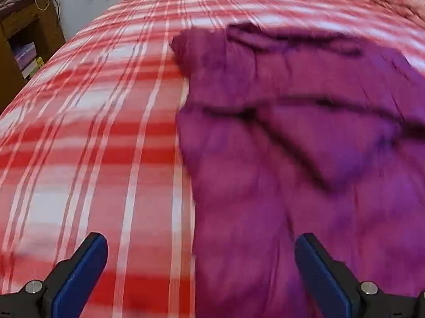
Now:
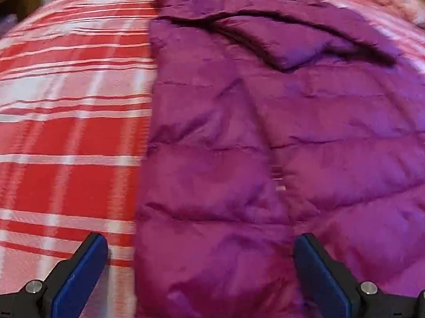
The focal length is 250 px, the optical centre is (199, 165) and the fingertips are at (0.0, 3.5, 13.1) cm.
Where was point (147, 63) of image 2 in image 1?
[181, 175]
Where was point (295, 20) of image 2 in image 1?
[342, 104]
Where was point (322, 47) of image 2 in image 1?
[372, 146]
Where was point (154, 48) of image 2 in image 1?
[189, 162]
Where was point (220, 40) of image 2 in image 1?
[260, 141]
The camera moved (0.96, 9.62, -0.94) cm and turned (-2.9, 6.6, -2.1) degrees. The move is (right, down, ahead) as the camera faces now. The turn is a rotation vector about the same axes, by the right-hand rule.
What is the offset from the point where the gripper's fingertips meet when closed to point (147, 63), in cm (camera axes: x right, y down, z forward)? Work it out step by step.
In image 1: (181, 175)
Lens distortion: too large to triangulate
Estimated depth ~ 21.9 cm
Right of the camera ~ -4.9 cm
Down from the camera ~ -9.7 cm
From the fingertips = (right, down, depth) - fingertips = (-4.9, -9.7, 21.9) - (0.0, 3.5, 13.1) = (-4.9, -13.2, 8.8) cm
Is that point where the fingertips would close? no
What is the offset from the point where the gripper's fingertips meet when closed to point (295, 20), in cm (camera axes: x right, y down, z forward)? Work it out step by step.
In image 1: (342, 104)
Lens distortion: too large to triangulate
Estimated depth ~ 24.0 cm
Right of the camera ~ 11.1 cm
Down from the camera ~ -17.0 cm
From the fingertips = (right, down, depth) - fingertips = (11.1, -17.0, 24.0) - (0.0, 3.5, 13.1) = (11.1, -20.5, 10.9) cm
Is that point where the fingertips would close? no
